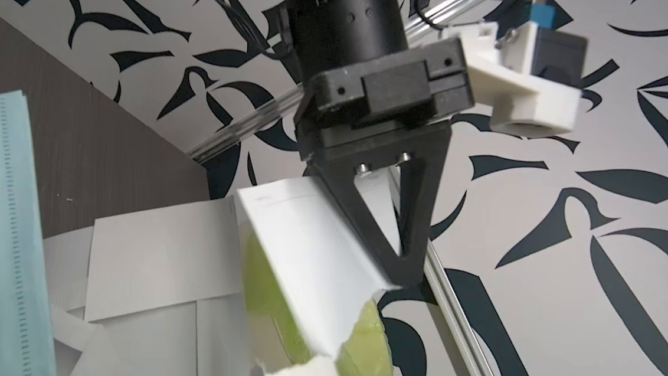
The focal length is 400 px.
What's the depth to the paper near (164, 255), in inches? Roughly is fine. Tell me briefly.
The distance between the lens and the paper near (164, 255) is 13 inches.

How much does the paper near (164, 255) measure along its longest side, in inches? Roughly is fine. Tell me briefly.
End to end, the paper near (164, 255) spans about 5 inches.

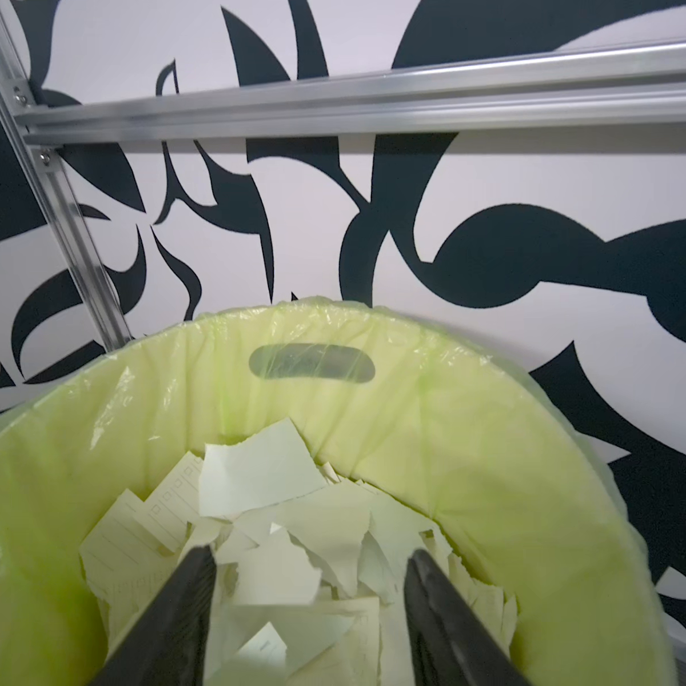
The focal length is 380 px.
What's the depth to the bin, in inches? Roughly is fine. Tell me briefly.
The distance between the lens and the bin is 9 inches.

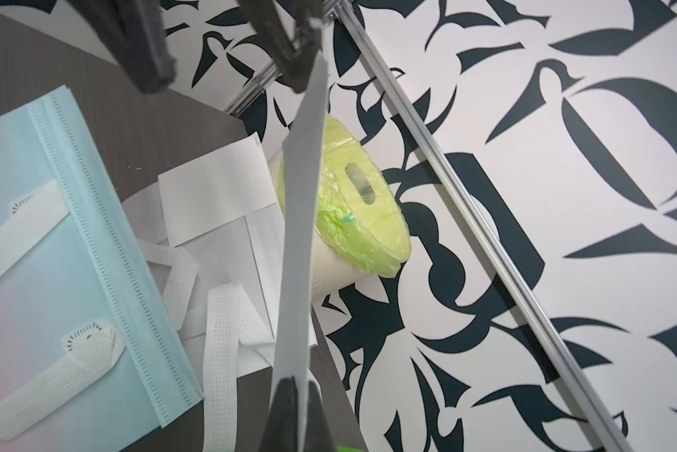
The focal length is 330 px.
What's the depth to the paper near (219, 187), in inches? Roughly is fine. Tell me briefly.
The distance between the lens and the paper near (219, 187) is 14 inches.

